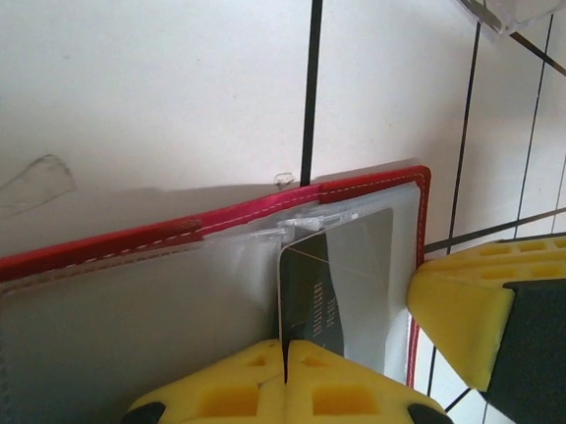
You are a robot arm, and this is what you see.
Input: Estimate the camera's range to the surface at <557, 123>.
Output: roughly 27.5 cm
Input: What's the z-distance of the surface at <138, 150> from the camera?
Output: roughly 7.3 cm
Input: Along the viewing direction, how far away is the surface at <143, 346>?
Output: roughly 7.6 cm
Input: What's the length of the vector from the surface at <182, 242> to the surface at <557, 123>?
Output: roughly 29.9 cm
Input: Compute the depth of the surface at <124, 204> in camera coordinates.
Output: roughly 7.3 cm
Input: What depth does the camera see the surface at <89, 54> at?
Output: roughly 6.5 cm
Input: How far would I have to move to get from the surface at <124, 204> to the surface at <162, 176> in a straight line?
Output: roughly 0.9 cm
Input: Give the depth of the surface at <182, 242> relative to the camera.
Output: roughly 7.9 cm
